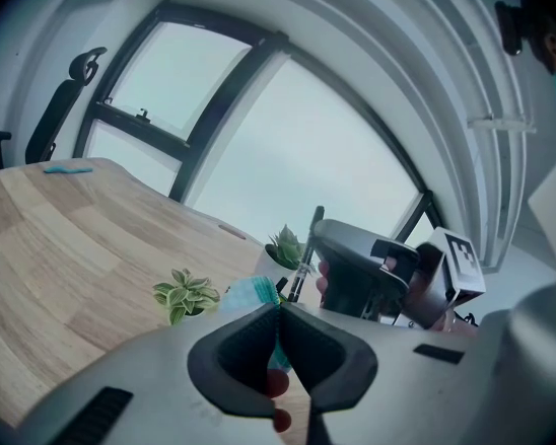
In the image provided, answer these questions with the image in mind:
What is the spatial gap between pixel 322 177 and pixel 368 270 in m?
0.920

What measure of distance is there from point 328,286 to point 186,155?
0.878 meters

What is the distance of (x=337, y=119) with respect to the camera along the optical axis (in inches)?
33.28

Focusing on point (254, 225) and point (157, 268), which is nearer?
point (157, 268)

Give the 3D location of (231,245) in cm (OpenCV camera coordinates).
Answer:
(-15.5, 7.8, 49.5)

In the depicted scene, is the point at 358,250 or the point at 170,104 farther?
the point at 170,104

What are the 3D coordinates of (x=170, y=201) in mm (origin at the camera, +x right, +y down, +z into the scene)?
(-398, -83, 500)

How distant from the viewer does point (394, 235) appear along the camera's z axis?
3.965ft

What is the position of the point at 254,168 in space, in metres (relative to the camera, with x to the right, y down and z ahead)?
(-0.140, -0.319, 0.876)

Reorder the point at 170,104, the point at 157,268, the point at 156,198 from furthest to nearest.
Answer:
the point at 170,104 > the point at 156,198 > the point at 157,268

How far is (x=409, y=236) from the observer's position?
1.234m

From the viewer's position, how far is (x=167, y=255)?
0.945ft

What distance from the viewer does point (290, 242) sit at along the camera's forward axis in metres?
0.406

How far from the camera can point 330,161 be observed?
0.931m

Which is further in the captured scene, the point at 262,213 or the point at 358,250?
the point at 262,213

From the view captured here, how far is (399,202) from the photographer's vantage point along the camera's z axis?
3.683 ft

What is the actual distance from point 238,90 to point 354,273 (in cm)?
92.1

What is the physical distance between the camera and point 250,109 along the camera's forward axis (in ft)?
2.506

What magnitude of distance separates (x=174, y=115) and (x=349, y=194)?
4.013 feet

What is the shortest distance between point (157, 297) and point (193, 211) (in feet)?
1.473

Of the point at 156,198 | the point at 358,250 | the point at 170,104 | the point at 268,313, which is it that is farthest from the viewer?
the point at 170,104

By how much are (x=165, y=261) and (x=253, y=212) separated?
0.707m

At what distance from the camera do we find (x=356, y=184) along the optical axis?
1012 mm
